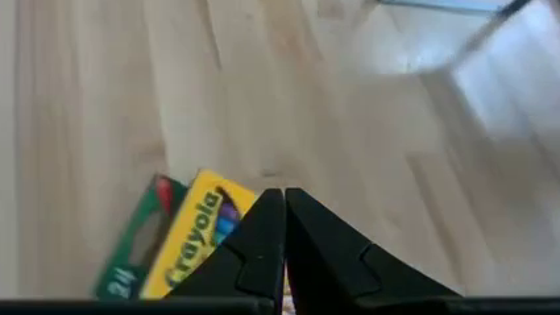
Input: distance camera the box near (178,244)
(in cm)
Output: 20.2
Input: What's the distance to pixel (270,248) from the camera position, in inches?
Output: 2.9
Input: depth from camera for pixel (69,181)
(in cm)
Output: 20.5
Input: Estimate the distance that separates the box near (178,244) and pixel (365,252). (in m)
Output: 0.144
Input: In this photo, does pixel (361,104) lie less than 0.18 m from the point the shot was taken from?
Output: No
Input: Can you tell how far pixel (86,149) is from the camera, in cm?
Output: 21.6
